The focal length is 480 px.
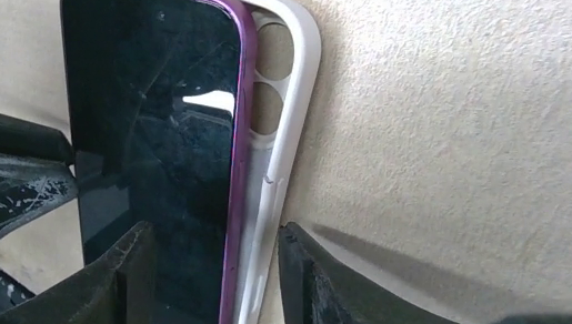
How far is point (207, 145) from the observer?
0.142 metres

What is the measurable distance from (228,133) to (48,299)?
0.227ft

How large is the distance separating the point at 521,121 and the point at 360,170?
0.042 m

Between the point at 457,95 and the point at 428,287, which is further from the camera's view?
the point at 428,287

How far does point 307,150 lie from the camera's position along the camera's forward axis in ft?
0.488

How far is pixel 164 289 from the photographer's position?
0.575 feet

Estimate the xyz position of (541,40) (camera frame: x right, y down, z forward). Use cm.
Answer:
(5.4, -2.6, 11.1)

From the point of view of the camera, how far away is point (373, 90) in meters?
0.133

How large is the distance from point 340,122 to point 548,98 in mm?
50

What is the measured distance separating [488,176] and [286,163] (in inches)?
2.08

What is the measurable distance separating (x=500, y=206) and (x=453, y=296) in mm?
30

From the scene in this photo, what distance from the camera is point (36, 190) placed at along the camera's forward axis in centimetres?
15.2

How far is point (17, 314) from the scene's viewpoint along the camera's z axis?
73mm

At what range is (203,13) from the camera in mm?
127

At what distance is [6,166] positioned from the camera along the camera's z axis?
143 millimetres

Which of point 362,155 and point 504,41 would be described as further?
point 362,155

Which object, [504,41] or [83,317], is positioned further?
[504,41]

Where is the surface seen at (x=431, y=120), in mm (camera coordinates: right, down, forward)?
(36, -10, 128)

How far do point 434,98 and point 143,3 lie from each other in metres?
0.082

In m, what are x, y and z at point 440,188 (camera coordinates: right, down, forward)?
(0.040, 0.007, 0.132)

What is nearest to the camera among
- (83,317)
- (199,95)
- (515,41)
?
(83,317)

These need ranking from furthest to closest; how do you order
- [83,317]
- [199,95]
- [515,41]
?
1. [199,95]
2. [515,41]
3. [83,317]

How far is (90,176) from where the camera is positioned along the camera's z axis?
172 mm
